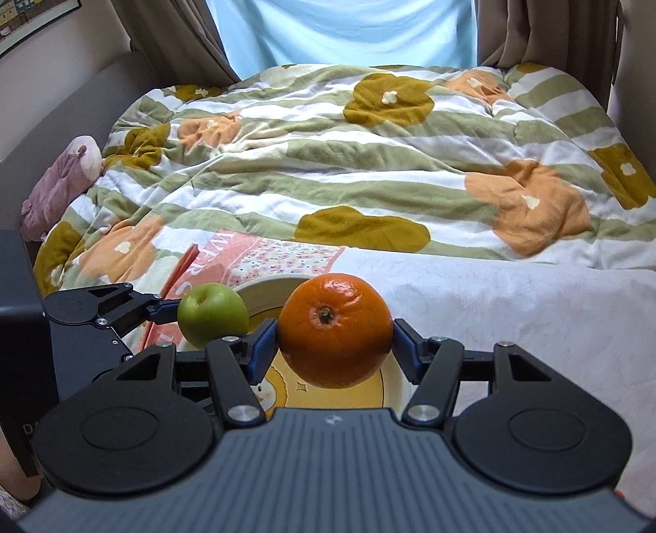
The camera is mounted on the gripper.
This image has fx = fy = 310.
If a robot cleared objects in order of distance from the camera, farthest first, would the green apple be cleared before the orange at (333, 322)?
[A] yes
[B] no
[A] yes
In a selfie-style mirrored version of this photo, is the pink plush toy on the right side?
[A] no
[B] yes
[B] yes
From the camera's view, a person staring at the orange at (333, 322) hears 'look at the pink plush toy'. Which way do they turn, right or left?
[A] right
[B] left
[B] left
Were the photo printed and hung upside down on a wall, which of the green apple or the pink plush toy would be seen nearer the ceiling?
[A] the green apple
[B] the pink plush toy
[A] the green apple
Should someone behind the camera, looking the same way, grab the green apple with their right or left hand if they want to reach across their body?
[A] left
[B] right
[B] right
